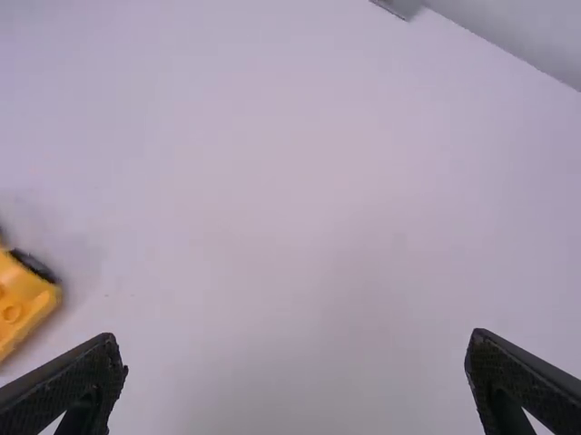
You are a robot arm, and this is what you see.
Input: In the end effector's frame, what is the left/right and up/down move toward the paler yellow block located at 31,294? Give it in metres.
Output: left 0.131, down 0.036
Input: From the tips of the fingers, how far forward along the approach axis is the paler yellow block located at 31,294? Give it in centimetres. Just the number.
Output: 7.1
